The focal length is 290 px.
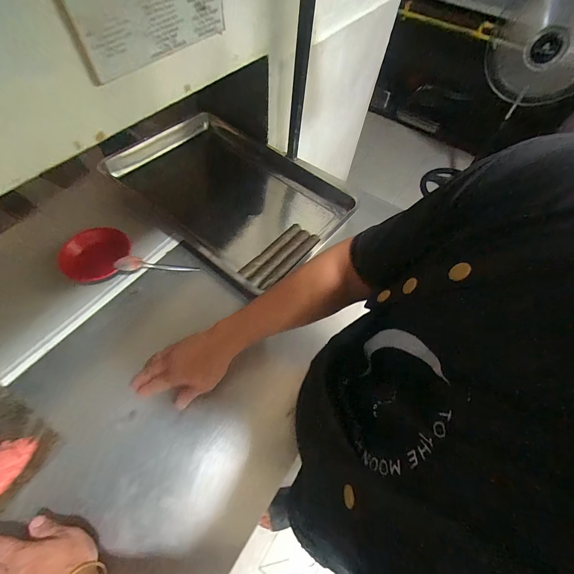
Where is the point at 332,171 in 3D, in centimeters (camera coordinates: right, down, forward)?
(26.1, -66.7, 165.0)

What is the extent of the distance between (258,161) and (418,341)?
0.750 metres

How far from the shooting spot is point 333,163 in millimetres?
1599

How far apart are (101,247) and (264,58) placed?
56.3 cm

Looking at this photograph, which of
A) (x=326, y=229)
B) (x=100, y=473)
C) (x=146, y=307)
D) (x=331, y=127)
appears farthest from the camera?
(x=331, y=127)

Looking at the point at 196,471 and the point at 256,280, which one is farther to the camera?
the point at 256,280

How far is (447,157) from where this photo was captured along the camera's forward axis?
2103 mm

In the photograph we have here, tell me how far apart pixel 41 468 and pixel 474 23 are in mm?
2705

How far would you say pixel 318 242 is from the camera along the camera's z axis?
0.680 m

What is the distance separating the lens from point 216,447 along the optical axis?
0.482m

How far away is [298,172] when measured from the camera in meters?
0.800

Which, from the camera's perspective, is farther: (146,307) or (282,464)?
(146,307)

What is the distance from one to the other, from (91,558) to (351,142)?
1.684m

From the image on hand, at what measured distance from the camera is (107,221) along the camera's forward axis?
0.692m

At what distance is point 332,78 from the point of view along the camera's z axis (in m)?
1.042

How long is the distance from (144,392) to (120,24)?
0.526 metres

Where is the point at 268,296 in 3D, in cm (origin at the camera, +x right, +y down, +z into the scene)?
(-3.0, 1.4, 45.4)

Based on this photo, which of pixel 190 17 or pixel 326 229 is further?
pixel 326 229

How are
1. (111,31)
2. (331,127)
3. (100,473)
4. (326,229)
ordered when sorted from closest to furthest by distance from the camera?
(111,31) < (100,473) < (326,229) < (331,127)

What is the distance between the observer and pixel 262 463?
0.480m

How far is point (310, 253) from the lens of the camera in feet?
2.180

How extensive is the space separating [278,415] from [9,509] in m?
0.417

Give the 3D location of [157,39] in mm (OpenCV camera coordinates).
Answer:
(-200, -383, 443)
